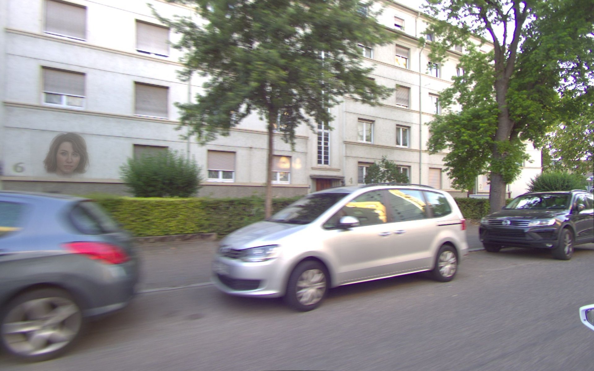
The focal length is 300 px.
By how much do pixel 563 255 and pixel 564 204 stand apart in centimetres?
145

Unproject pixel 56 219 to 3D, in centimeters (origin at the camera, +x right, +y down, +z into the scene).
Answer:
(-237, 29, 297)

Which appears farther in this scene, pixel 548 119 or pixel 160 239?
pixel 548 119

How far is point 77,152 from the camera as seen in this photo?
14.0 metres

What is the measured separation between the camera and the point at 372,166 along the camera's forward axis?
758 inches

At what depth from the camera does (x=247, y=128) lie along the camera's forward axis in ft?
57.9

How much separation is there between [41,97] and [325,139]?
15.1 metres

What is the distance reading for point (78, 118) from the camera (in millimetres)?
13877

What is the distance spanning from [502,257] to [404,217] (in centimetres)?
392

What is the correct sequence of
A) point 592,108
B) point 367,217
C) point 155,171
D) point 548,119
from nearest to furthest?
point 367,217
point 155,171
point 592,108
point 548,119

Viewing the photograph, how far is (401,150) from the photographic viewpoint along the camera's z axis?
77.5 feet

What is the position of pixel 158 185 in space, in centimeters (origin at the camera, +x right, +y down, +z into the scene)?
(-526, -6, 1141)

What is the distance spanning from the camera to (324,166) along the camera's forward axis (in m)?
20.6

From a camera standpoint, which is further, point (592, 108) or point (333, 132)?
point (333, 132)

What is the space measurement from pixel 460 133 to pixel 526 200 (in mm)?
5873

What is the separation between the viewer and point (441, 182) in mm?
25886

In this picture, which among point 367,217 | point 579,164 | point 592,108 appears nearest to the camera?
point 367,217

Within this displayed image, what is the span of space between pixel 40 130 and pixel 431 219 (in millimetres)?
15933

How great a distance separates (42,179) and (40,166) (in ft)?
2.16

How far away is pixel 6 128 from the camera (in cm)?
1271

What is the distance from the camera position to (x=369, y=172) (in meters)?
19.2

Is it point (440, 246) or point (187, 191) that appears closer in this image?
point (440, 246)

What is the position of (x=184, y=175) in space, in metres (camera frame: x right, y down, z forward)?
(-4.38, -0.46, 11.60)
